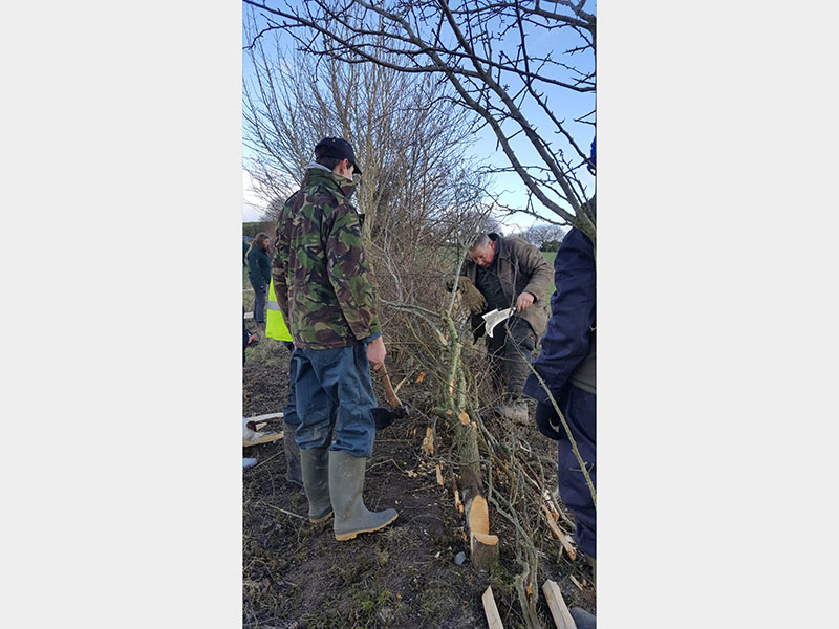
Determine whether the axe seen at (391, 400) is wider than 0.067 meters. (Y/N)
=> Y.
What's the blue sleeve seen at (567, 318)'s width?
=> 0.14 meters.
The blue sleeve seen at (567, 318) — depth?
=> 1.54 meters.
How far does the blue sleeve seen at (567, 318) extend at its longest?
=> 0.55 meters.
